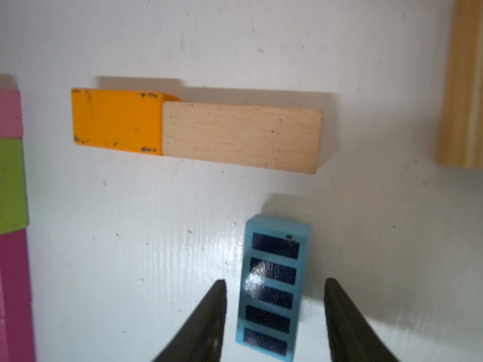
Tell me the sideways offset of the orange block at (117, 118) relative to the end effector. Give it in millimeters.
81mm left
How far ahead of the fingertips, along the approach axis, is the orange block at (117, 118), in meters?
0.043m
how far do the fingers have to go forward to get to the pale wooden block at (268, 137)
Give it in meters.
0.024m
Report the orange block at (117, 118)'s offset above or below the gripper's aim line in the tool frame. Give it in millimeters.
67mm up
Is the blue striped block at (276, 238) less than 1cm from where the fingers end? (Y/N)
N
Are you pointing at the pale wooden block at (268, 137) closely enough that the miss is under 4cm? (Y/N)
N
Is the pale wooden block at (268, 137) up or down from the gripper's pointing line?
up
